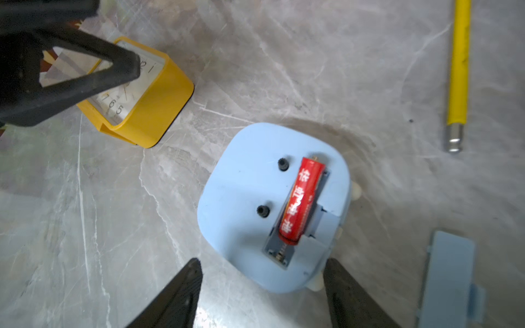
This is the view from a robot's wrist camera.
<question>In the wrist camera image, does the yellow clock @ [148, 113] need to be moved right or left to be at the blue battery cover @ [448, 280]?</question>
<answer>Right</answer>
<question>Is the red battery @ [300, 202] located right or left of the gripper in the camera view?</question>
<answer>Right</answer>
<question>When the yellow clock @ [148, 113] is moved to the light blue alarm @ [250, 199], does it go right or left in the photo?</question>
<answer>Right</answer>
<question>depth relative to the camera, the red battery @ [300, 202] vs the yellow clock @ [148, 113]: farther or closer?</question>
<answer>Closer</answer>
